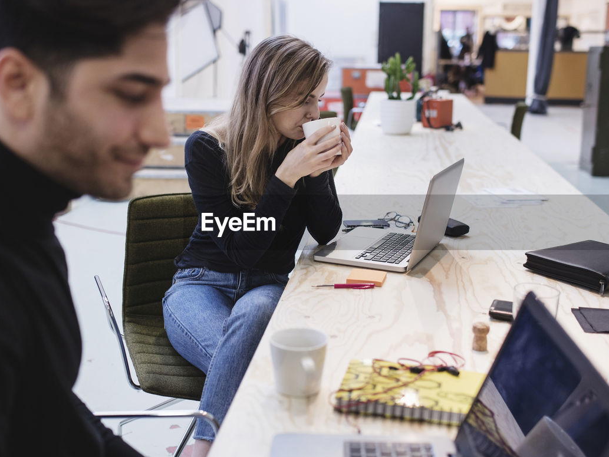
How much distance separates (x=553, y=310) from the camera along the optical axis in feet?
4.04

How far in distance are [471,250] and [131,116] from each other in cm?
123

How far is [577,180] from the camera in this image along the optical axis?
5852 millimetres

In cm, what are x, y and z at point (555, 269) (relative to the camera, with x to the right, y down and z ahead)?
(61, 10, 155)

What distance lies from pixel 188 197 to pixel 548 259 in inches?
41.3

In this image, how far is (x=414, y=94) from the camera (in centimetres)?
358

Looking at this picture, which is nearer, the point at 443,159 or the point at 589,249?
the point at 589,249

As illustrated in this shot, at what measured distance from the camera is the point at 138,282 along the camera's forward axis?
1910 mm

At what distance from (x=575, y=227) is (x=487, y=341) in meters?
0.91

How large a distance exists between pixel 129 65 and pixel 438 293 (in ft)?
3.09

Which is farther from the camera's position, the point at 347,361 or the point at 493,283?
the point at 493,283

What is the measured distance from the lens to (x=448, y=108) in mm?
3863

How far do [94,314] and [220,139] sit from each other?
1.61 meters

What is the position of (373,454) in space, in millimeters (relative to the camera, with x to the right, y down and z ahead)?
(93, 307, 865)

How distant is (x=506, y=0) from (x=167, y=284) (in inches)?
651

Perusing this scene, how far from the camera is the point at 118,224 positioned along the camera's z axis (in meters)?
4.46

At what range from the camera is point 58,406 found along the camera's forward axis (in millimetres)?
750

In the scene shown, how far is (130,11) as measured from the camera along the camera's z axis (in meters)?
0.72

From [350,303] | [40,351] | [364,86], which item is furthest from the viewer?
[364,86]

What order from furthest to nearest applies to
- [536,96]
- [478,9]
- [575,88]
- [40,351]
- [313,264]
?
1. [478,9]
2. [575,88]
3. [536,96]
4. [313,264]
5. [40,351]

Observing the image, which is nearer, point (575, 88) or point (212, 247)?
point (212, 247)

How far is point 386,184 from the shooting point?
250 centimetres

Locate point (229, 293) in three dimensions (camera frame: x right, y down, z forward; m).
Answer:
(-0.21, 0.18, 1.77)
